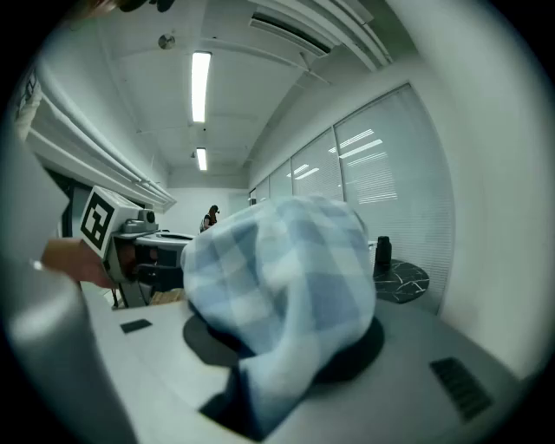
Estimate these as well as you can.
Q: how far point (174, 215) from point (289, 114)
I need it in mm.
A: 4711 mm
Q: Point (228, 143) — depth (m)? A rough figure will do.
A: It's 3.28 m away.
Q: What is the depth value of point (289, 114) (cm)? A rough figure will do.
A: It's roughly 233 cm from the lens.
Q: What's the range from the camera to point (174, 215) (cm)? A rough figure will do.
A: Its depth is about 387 cm.
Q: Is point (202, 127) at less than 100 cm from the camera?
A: no
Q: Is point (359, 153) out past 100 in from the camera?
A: no
